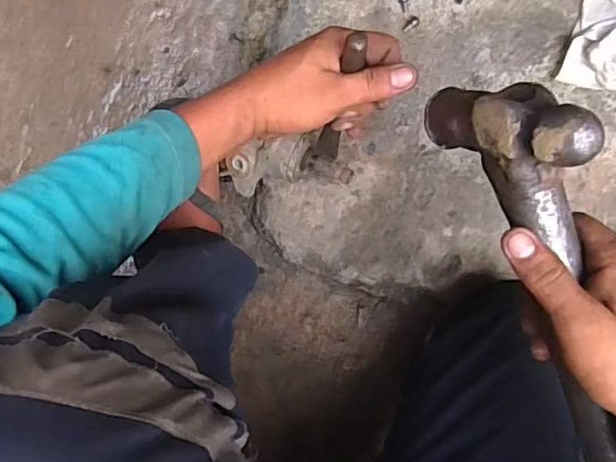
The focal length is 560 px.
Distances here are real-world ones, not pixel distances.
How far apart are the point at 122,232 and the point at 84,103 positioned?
0.346 metres

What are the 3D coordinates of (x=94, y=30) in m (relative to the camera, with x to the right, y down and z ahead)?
(-0.248, -0.232, 0.612)

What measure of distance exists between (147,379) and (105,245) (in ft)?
0.533

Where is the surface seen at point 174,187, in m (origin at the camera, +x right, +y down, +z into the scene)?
(-0.092, -0.030, 0.371)

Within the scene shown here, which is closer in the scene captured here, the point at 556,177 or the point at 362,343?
the point at 556,177

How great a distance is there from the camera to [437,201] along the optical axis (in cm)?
61.2

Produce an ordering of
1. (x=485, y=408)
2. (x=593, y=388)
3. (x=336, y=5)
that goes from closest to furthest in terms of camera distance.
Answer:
1. (x=593, y=388)
2. (x=485, y=408)
3. (x=336, y=5)

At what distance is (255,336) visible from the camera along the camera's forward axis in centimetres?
66.7

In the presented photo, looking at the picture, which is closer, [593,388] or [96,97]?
[593,388]

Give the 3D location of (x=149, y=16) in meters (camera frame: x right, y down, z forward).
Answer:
(-0.184, -0.247, 0.612)

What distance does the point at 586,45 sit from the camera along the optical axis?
22.99 inches

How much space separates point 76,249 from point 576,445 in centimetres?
41.1

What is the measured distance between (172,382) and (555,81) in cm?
54.9

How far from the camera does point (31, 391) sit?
6.97 inches

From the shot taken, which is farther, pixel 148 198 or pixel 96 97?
pixel 96 97

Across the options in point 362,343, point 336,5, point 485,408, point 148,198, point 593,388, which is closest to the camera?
point 593,388

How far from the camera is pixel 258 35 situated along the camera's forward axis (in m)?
0.619

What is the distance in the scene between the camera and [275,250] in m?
0.645

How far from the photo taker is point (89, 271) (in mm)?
339

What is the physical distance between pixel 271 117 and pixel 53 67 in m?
0.370

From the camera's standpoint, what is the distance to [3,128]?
0.624 metres

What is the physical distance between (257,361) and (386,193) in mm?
251

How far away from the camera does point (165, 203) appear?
37.2 cm
